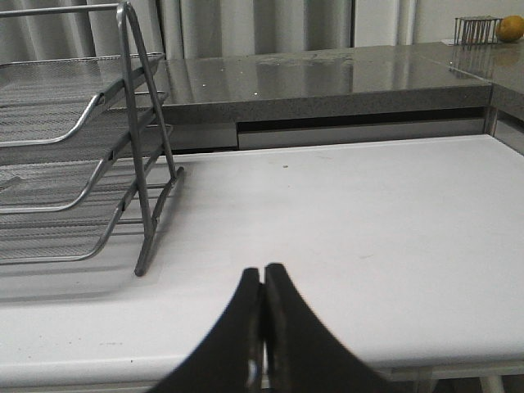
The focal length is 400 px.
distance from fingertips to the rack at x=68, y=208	0.305 m
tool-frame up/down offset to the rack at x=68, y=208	0.076 m down
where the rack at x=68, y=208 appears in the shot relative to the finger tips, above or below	above
